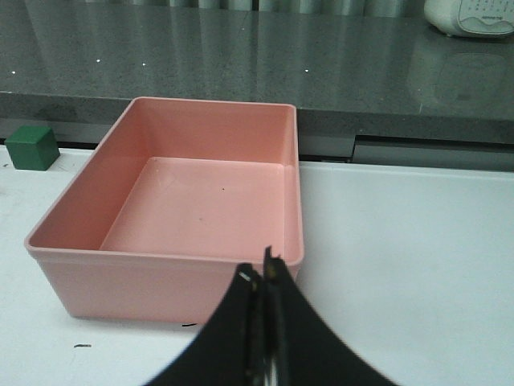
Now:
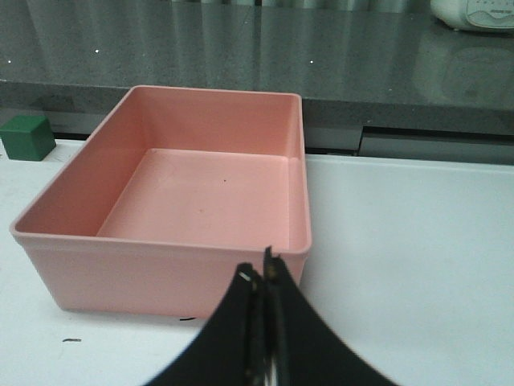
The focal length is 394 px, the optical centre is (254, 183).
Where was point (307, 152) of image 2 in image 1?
[301, 159]
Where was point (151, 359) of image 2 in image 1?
[156, 362]
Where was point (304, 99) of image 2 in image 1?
[299, 109]
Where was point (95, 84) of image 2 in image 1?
[97, 95]
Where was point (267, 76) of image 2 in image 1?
[264, 86]
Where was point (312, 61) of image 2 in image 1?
[307, 70]
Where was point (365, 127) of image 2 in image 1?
[357, 136]
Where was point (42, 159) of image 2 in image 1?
[47, 169]
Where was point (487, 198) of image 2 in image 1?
[475, 204]
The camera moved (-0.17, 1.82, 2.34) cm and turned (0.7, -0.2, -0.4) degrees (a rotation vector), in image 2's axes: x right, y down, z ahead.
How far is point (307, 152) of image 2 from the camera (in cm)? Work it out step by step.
Same point in image 1: (301, 159)
Lens distortion: small
Corrected for the turn = (301, 159) rotated by (-0.7, 0.2, 0.4) degrees = (303, 164)
Disparity in y = 164 - 152 = 12 px
Pixels from centre = 164 - 183 = -19 px
Depth = (focal length * move down - pixels from centre * move ahead) / disparity = (394 * 1.82 - (-19) * 2.34) / 12 = (717.08 - (-44.46)) / 12 = 761.54 / 12 = 63.5 cm
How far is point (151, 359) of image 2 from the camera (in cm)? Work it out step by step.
Same point in image 1: (156, 362)
Lens distortion: small
Corrected for the turn = (156, 362) rotated by (-0.7, 0.2, 0.4) degrees = (156, 367)
Disparity in y = 367 - 359 = 8 px, too small to triangulate
Estimated depth ≈ 33.7 cm
